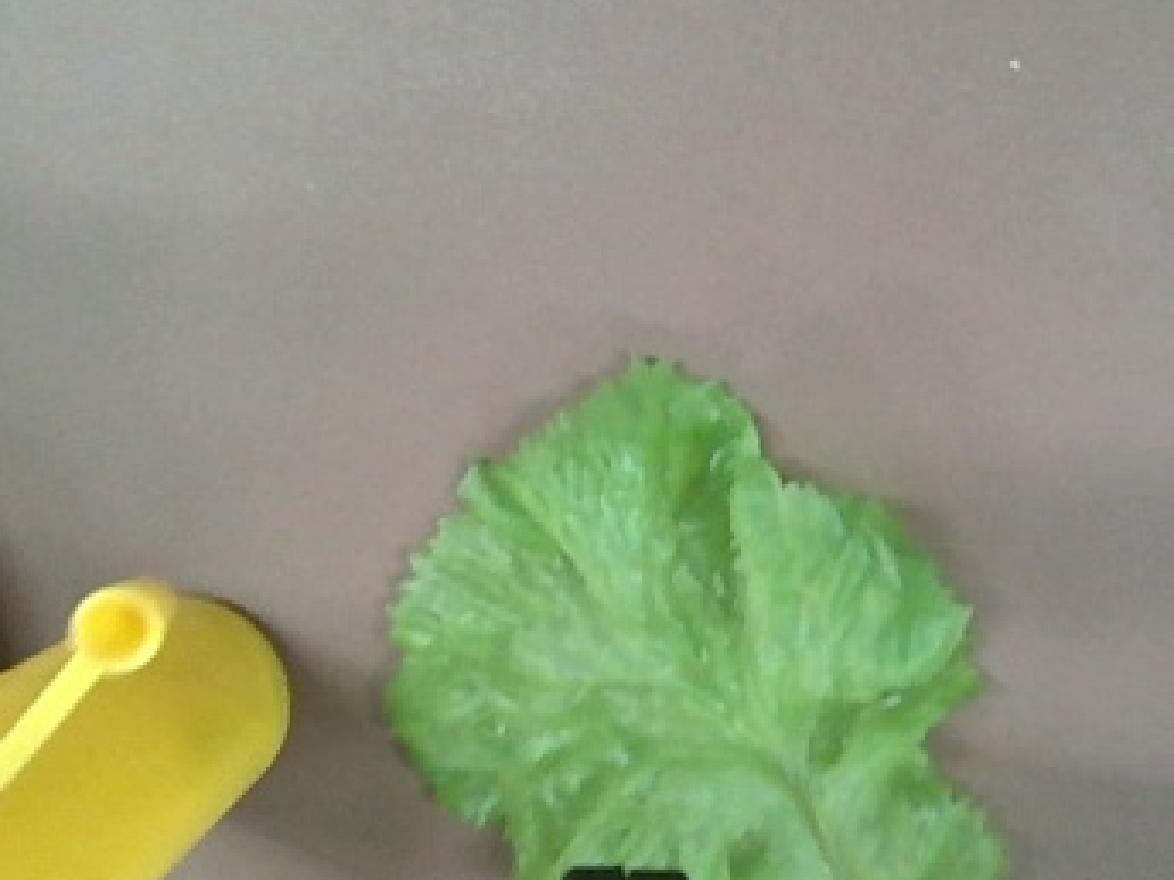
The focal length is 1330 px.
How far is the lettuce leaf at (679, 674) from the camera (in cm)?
27.9
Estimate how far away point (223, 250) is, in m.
0.270
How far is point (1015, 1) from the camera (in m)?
0.257
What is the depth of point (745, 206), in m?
0.265
